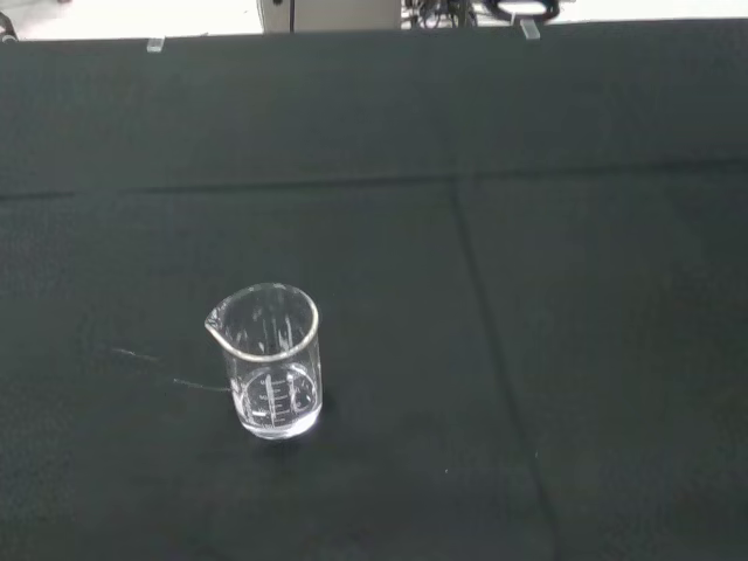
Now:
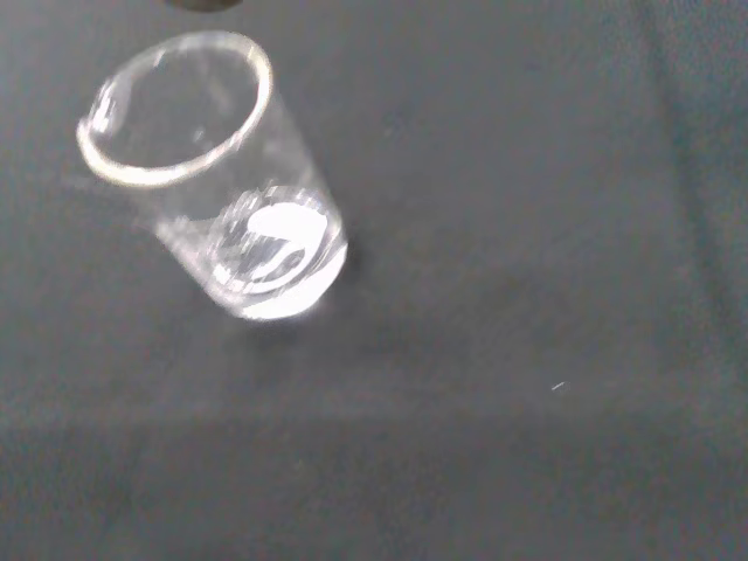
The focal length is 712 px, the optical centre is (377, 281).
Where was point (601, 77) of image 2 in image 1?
[453, 313]
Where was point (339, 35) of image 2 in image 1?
[298, 269]
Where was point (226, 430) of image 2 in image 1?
[261, 505]
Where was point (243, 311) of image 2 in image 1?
[264, 434]
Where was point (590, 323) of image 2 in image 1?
[457, 445]
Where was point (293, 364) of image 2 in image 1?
[297, 466]
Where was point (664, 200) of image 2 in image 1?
[488, 383]
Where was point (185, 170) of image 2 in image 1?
[277, 358]
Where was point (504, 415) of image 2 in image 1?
[418, 492]
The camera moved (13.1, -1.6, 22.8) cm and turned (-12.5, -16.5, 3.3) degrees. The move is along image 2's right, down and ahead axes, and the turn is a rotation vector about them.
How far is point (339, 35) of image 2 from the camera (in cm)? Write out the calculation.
Same point in image 1: (298, 269)
Lens distortion: small
Corrected for the turn = (298, 269) rotated by (12.5, 16.5, -3.3) degrees = (501, 107)
Disparity in x = 501 − 339 = 162 px
Pixels from centre = 501 − 377 = 124 px
Depth = (focal length × move right − pixels from centre × move ahead) ÷ disparity = (712 × 13.1 − 124 × 22.8) ÷ 162 = (9327.2 − 2827.2) ÷ 162 = 6500 ÷ 162 = 40.1 cm
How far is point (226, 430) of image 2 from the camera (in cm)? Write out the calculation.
Same point in image 1: (261, 505)
Lens distortion: small
Corrected for the turn = (261, 505) rotated by (12.5, 16.5, -3.3) degrees = (477, 342)
Disparity in x = 477 − 226 = 251 px
Pixels from centre = 477 − 377 = 100 px
Depth = (focal length × move right − pixels from centre × move ahead) ÷ disparity = (712 × 13.1 − 100 × 22.8) ÷ 251 = (9327.2 − 2280) ÷ 251 = 7047.2 ÷ 251 = 28.1 cm
